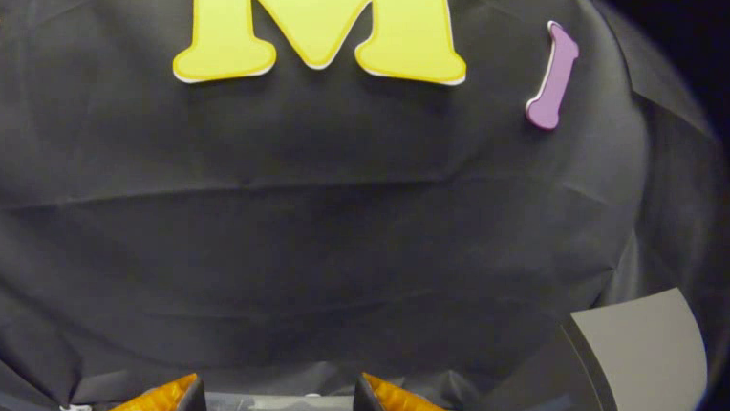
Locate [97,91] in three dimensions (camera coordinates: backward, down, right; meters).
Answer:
(-0.240, -0.186, -0.294)

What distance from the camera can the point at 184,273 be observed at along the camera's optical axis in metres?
0.415

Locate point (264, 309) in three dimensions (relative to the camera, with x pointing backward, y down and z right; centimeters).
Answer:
(-49.7, 21.0, -17.6)

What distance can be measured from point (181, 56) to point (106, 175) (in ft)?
0.668

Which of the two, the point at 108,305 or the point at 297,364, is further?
the point at 297,364

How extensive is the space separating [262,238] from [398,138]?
9.79 inches

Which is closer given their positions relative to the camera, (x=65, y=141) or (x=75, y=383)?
(x=65, y=141)

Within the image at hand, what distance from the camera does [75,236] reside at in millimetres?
316

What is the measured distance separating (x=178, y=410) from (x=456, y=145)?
45.0 cm

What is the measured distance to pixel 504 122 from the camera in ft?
1.408

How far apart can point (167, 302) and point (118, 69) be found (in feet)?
1.479

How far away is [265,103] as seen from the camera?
326 millimetres

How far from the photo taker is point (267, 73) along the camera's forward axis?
0.307 m

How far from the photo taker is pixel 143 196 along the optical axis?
0.331 meters

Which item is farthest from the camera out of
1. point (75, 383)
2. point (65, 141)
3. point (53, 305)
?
point (75, 383)

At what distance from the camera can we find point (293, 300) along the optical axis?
1.649ft

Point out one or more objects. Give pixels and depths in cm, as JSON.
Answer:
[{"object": "black cloth wall", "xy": [262, 249], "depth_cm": 43.0}]

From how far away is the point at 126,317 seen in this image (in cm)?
42.7
